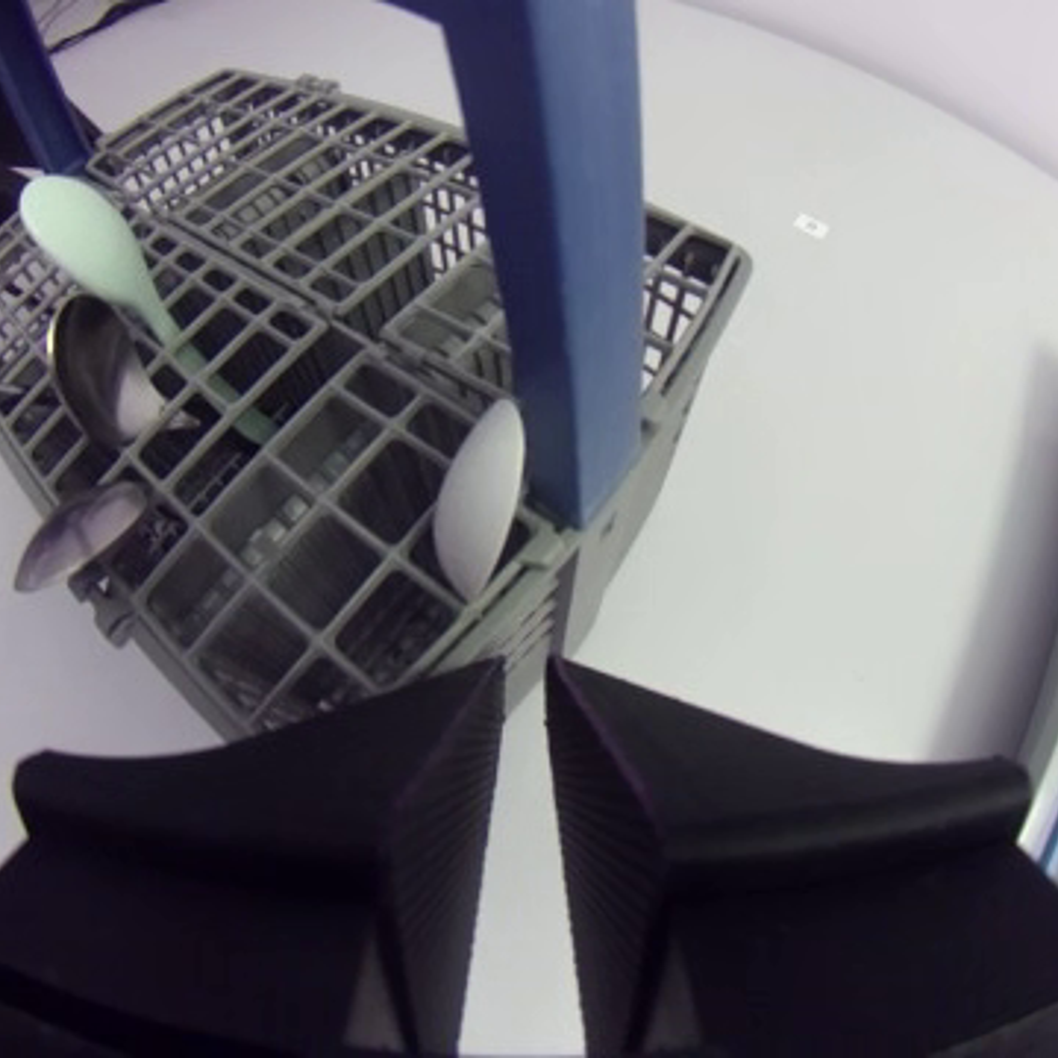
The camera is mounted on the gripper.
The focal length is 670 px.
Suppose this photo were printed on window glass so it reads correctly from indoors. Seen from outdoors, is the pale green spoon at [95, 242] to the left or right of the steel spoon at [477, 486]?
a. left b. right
b. right
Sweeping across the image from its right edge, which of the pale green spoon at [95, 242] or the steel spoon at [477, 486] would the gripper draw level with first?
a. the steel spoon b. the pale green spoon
a. the steel spoon
